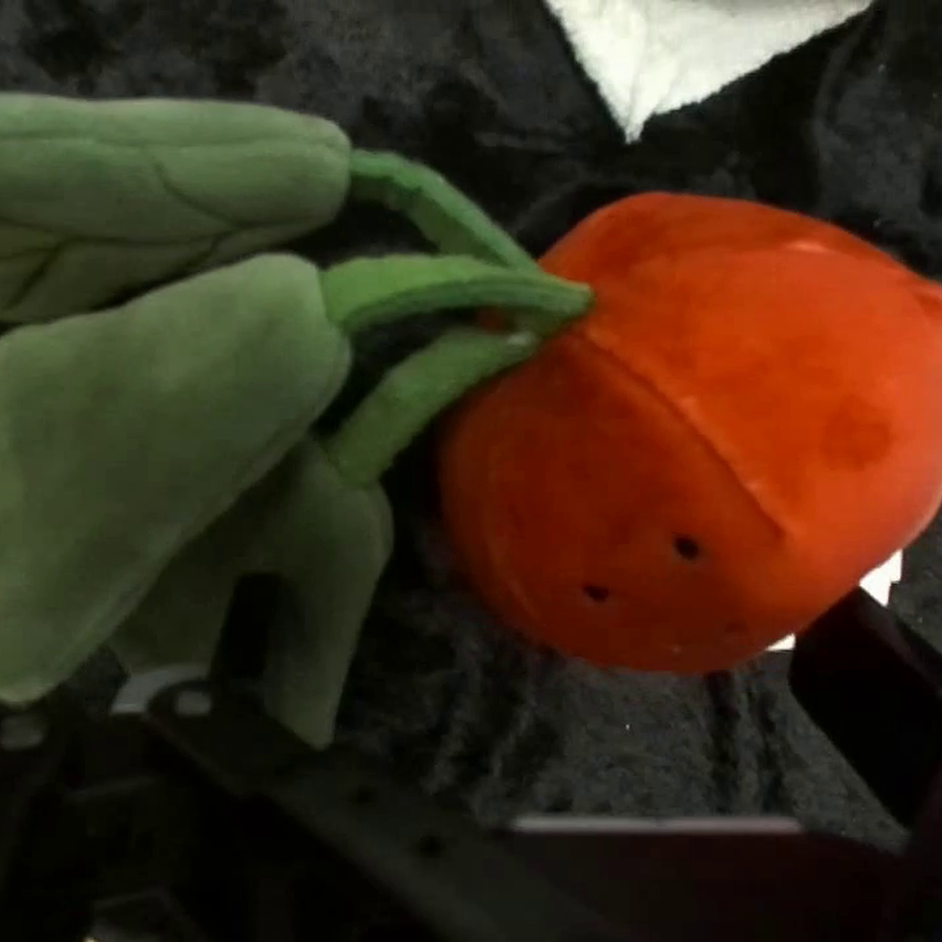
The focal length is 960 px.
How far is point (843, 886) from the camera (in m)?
0.088
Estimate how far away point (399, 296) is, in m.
0.129
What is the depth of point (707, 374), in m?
0.132
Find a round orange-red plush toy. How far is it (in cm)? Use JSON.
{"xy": [711, 432], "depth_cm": 13.0}
